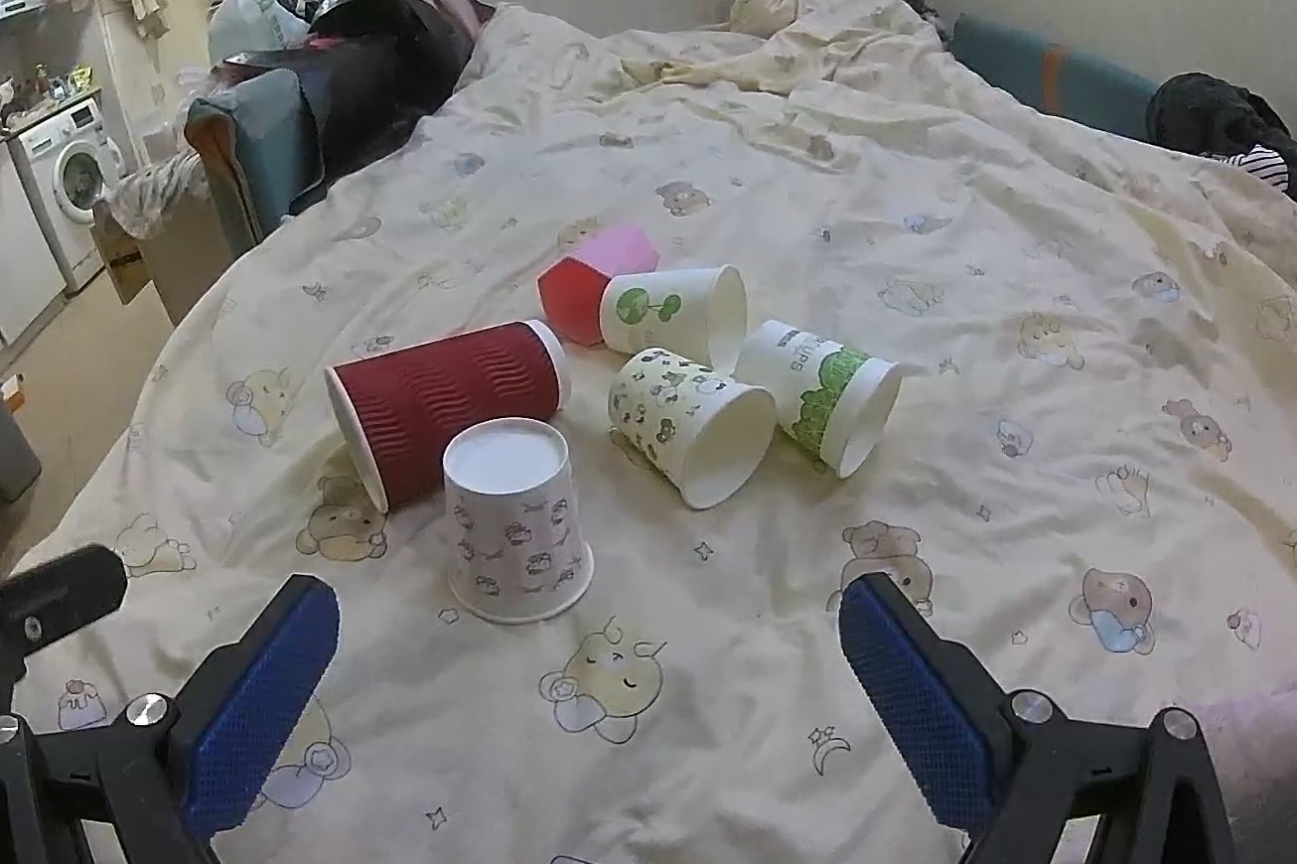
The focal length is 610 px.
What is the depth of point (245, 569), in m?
0.29
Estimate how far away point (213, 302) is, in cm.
44.2
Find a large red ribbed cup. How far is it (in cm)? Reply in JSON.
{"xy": [451, 407], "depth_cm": 31.7}
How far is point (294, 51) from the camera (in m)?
0.73
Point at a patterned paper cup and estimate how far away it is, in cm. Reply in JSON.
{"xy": [515, 531], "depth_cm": 24.3}
